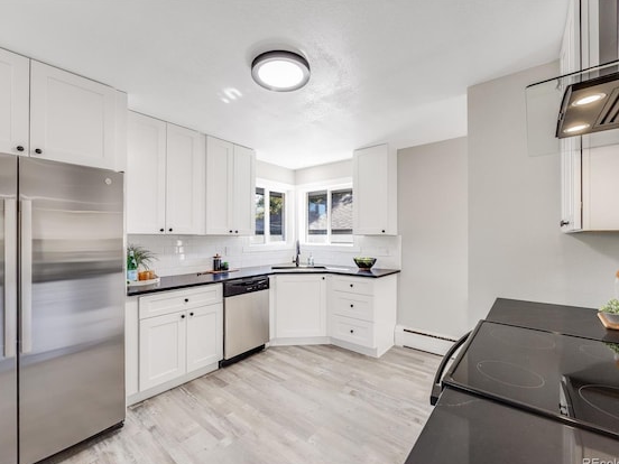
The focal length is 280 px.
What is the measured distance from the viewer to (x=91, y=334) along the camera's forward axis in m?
1.77

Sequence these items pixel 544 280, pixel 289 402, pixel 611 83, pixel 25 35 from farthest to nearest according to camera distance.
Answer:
pixel 289 402
pixel 544 280
pixel 25 35
pixel 611 83

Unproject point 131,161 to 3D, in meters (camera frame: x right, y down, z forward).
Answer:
(-1.56, -0.61, 2.39)

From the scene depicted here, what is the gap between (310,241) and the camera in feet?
15.0

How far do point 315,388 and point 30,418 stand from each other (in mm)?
1921

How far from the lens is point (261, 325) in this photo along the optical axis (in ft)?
10.5

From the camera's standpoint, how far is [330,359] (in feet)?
10.1

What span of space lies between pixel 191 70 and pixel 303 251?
312 cm

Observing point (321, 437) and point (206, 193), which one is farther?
point (206, 193)

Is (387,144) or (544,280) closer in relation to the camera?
(544,280)

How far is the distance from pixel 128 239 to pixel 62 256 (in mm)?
1053

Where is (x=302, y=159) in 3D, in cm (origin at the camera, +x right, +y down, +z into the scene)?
(-12, -104, 408)

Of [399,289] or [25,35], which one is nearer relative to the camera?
[25,35]

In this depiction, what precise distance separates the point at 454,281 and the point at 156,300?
10.0 ft

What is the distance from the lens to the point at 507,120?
2.02 meters

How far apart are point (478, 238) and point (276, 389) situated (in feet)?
6.72

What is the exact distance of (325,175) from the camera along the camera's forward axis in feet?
14.3

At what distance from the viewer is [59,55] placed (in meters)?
1.66

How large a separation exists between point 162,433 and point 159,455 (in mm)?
210

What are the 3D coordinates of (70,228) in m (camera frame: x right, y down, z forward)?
(-1.50, -0.02, 1.68)

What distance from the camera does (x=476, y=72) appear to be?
6.44 ft

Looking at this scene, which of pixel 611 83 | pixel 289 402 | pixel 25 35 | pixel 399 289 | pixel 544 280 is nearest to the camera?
pixel 611 83

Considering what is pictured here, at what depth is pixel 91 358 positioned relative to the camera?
177cm
